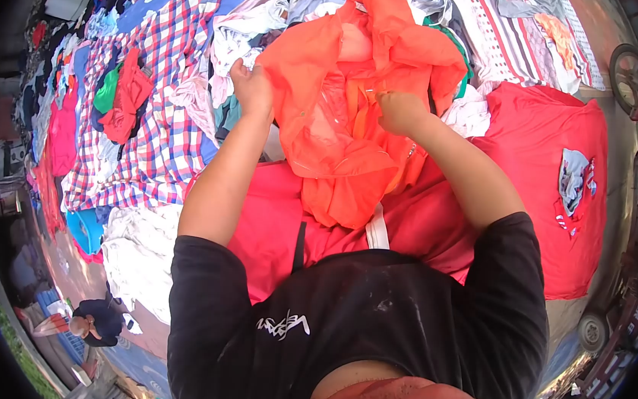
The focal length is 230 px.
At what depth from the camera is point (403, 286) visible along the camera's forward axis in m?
0.30

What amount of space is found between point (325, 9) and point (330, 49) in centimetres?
29.3

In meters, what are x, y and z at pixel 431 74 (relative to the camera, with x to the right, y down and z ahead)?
(0.294, -0.321, 0.491)

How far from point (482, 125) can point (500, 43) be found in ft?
1.57

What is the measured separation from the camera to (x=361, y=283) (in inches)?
12.90

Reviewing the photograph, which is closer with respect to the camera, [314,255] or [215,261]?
[215,261]

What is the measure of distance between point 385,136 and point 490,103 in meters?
0.48

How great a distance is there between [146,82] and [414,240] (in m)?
1.35

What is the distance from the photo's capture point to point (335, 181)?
21.42 inches

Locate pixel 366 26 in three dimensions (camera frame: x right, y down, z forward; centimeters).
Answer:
(11.6, -42.1, 44.8)

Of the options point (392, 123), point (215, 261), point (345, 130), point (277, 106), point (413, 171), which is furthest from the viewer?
point (345, 130)

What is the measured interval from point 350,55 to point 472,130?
0.47m

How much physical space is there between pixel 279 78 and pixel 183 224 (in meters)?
0.33

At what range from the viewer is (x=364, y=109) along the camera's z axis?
0.55 m

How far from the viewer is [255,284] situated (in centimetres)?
43.9

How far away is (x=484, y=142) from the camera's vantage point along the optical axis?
14.71 inches

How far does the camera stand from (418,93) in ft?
1.62

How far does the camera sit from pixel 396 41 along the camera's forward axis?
37.1 cm

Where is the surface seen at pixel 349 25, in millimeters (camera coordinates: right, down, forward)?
(65, -376, 401)

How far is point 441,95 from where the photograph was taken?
49.8 cm

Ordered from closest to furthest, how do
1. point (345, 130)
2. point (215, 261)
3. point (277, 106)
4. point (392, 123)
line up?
1. point (215, 261)
2. point (392, 123)
3. point (277, 106)
4. point (345, 130)

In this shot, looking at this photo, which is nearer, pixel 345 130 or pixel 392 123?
pixel 392 123
